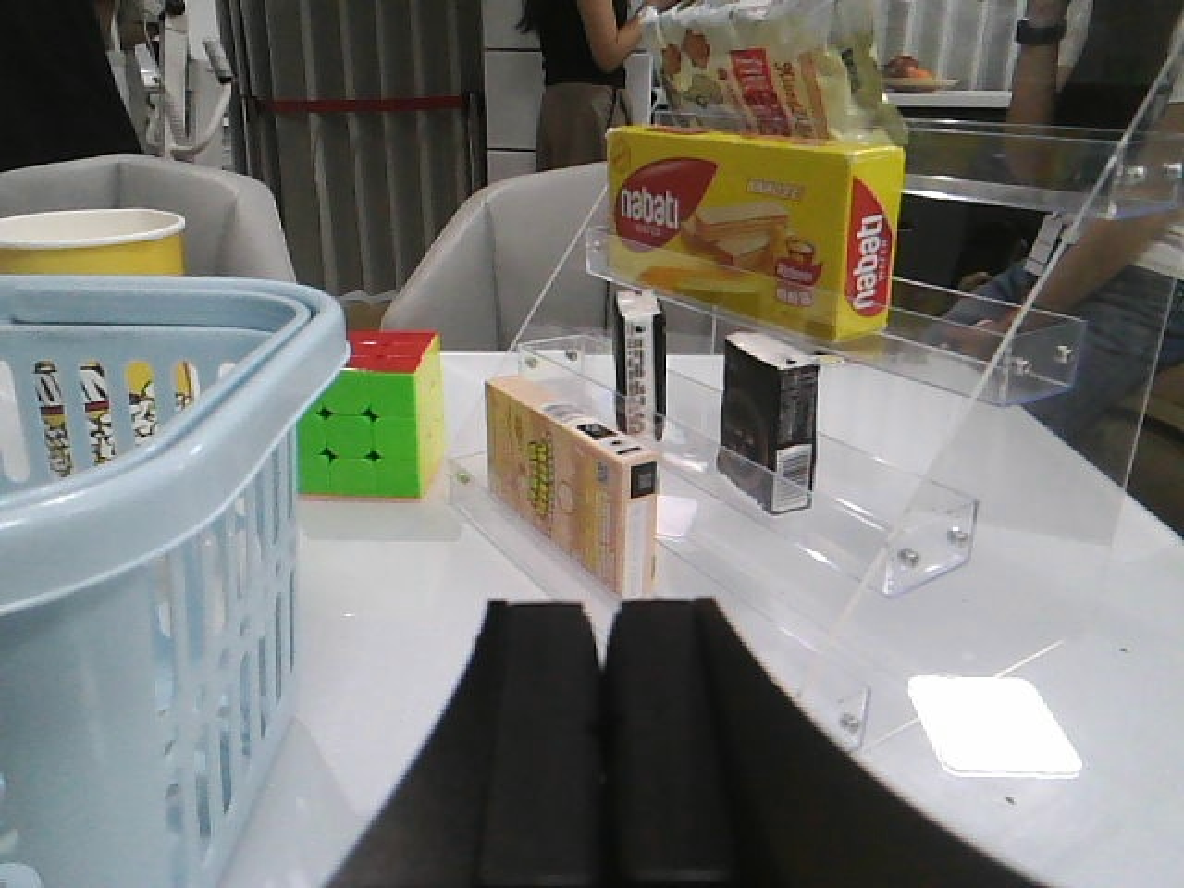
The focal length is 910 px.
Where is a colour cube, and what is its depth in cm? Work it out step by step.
Pixel: (372, 435)
Edges: (370, 332), (370, 496)
Apparent span = 496 - 332 = 164 px
Physical span: about 11.4 cm
Depth = focal length * physical span / apparent span = 910 * 11.4 / 164 = 63.3 cm
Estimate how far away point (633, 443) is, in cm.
47.6
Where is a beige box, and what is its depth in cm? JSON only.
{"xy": [581, 480], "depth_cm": 49.2}
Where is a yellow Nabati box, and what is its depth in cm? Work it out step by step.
Pixel: (770, 230)
Edges: (744, 314), (758, 135)
Apparent span = sqrt((758 - 744)^2 + (314 - 135)^2) = 180 px
Physical span: about 9.1 cm
Depth = focal length * physical span / apparent span = 910 * 9.1 / 180 = 46.0 cm
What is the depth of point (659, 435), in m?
0.497
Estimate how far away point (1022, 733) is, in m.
0.402
